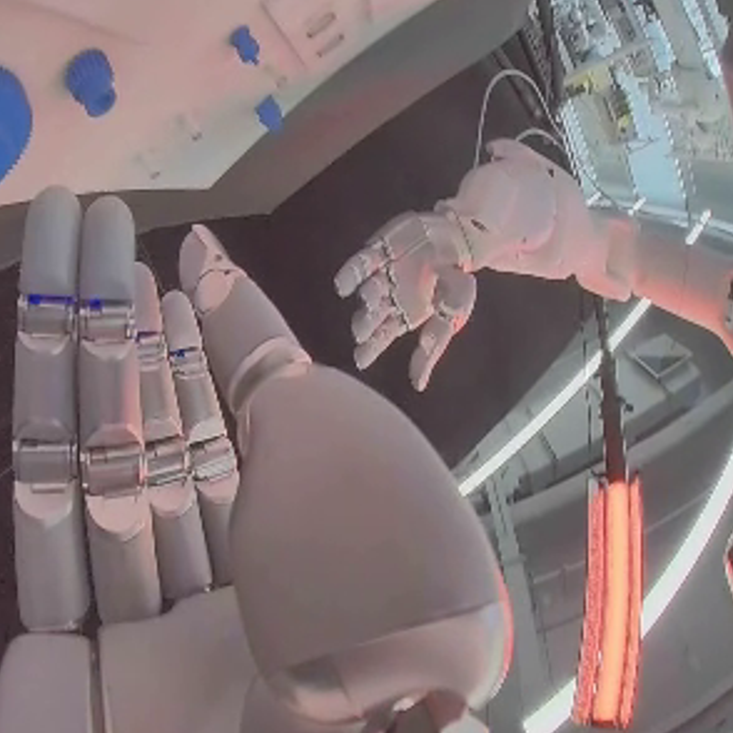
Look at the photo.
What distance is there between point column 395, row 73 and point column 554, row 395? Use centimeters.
Approx. 252 cm.
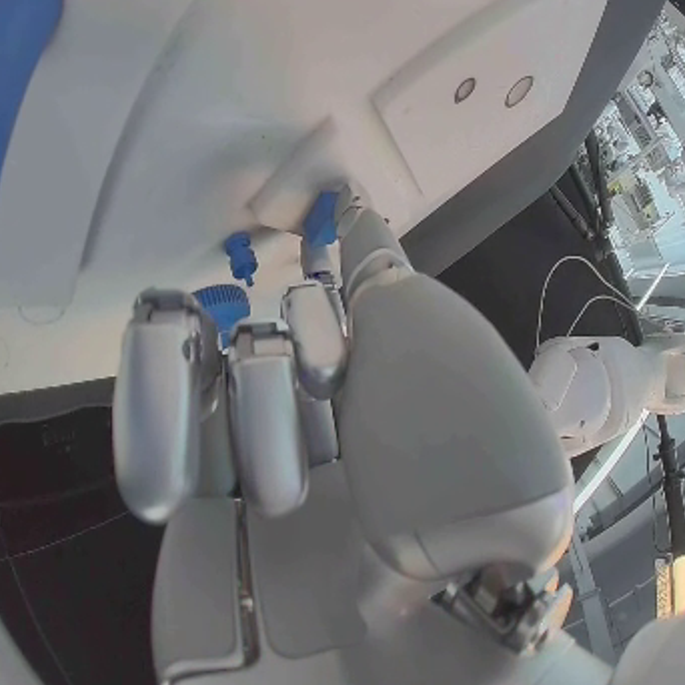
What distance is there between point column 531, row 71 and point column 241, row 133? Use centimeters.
Approx. 15 cm.
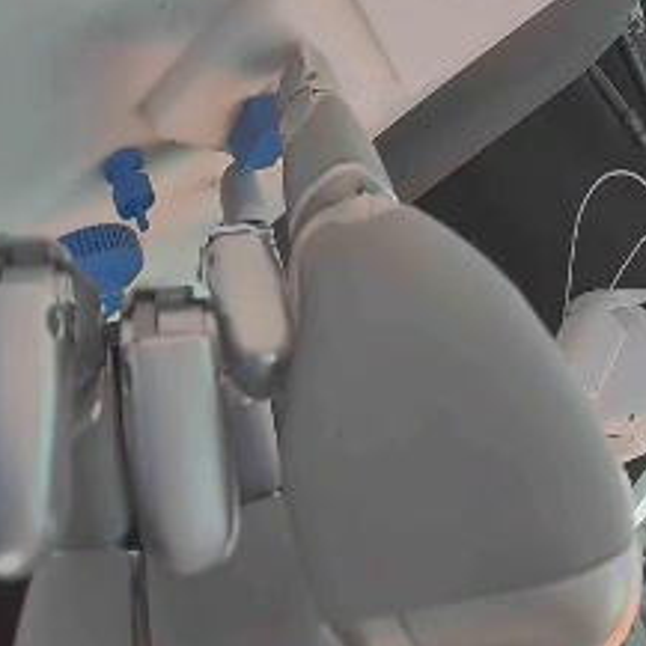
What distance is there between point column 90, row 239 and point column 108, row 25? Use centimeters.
Approx. 9 cm.
